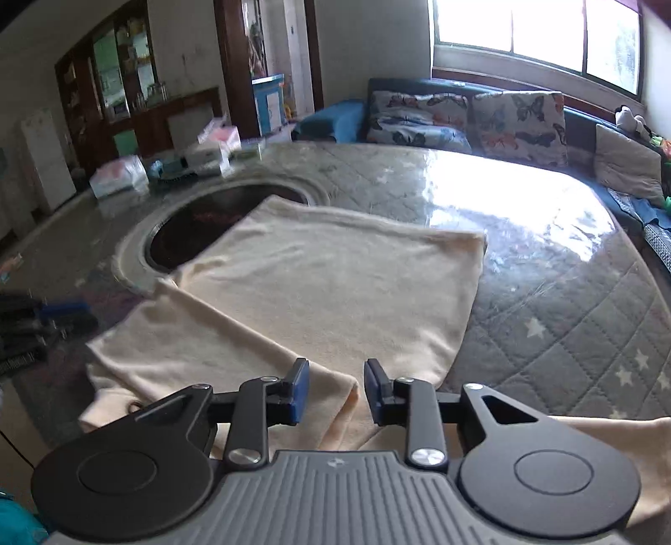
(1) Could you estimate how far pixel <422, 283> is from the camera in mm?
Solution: 269mm
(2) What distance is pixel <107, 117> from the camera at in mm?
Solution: 3012mm
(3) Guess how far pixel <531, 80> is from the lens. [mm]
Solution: 1761mm
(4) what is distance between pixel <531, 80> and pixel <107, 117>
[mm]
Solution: 5071mm
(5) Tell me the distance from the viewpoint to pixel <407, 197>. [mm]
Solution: 411mm
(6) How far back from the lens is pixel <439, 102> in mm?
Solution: 1592mm
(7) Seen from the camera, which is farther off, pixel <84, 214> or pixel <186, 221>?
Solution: pixel <84, 214>
